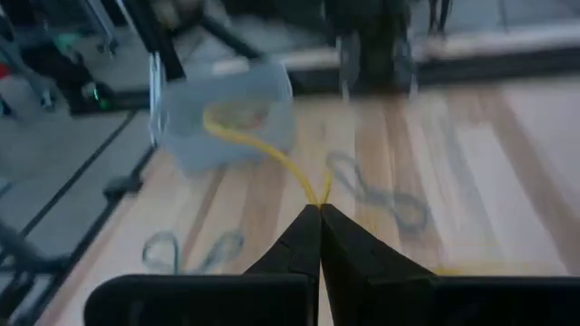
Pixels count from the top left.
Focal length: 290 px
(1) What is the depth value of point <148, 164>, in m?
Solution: 0.458 metres, roughly.
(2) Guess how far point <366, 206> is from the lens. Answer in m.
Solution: Point <366, 206> sits about 0.327 metres away.
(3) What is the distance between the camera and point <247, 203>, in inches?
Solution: 14.3 inches.
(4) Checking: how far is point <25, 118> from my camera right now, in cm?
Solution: Roughly 246.9 centimetres.
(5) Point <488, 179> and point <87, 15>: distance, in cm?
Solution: They're about 460.1 centimetres apart.
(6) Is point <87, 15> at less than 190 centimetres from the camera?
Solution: nope
